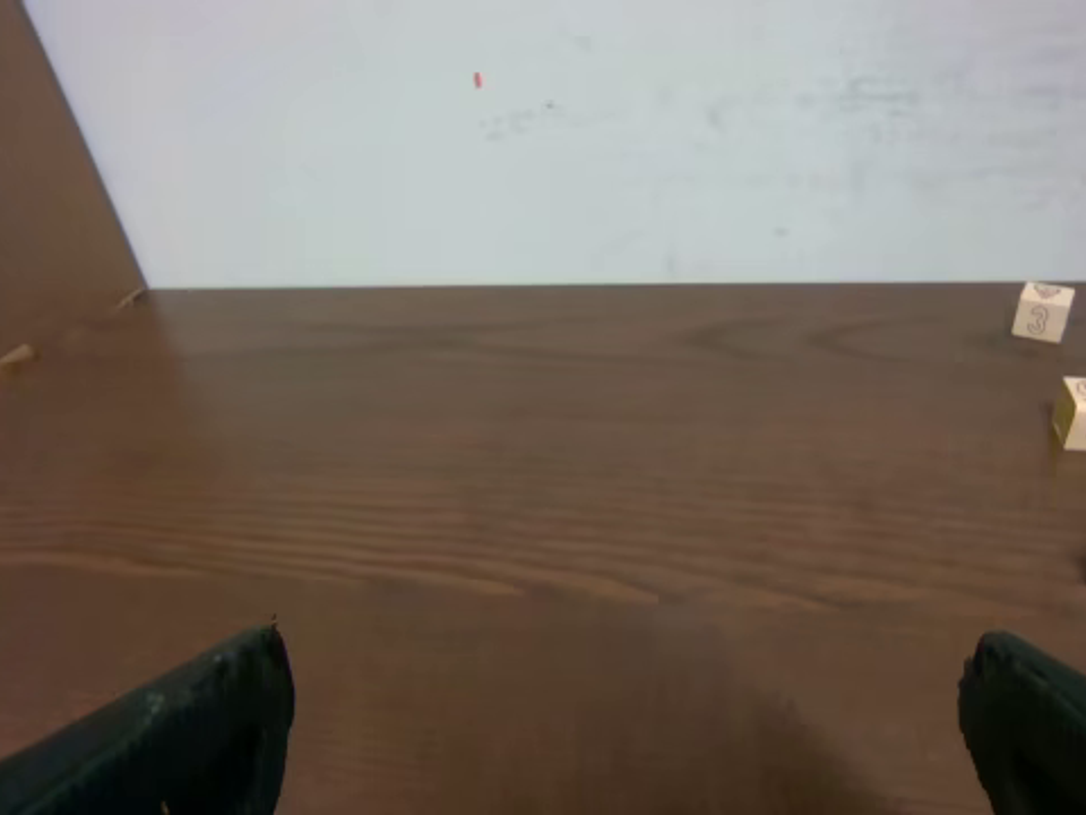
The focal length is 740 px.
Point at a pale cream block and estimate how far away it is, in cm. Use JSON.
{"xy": [1041, 315], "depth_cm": 48.6}
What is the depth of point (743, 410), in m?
0.45
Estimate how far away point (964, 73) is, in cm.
50.4
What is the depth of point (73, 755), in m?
0.06
